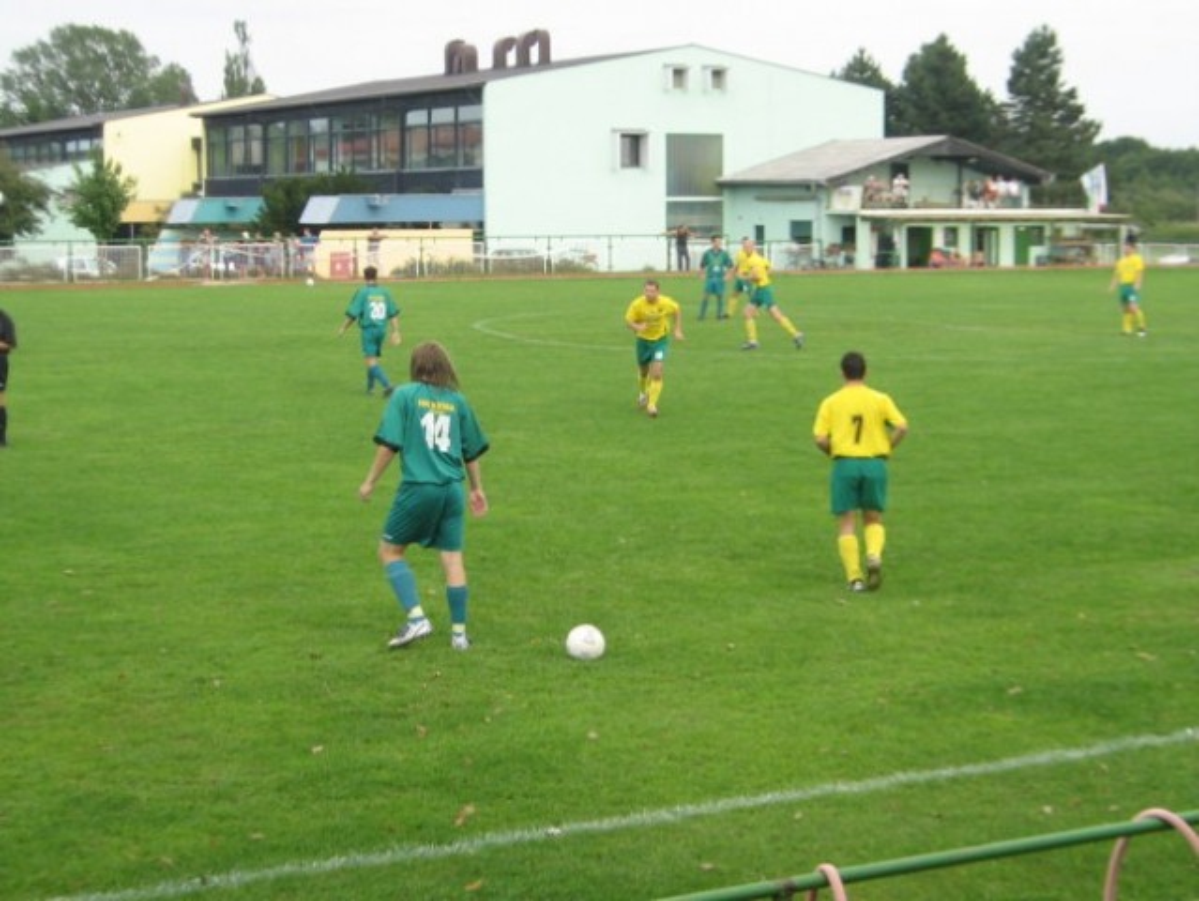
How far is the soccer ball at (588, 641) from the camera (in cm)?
978.9
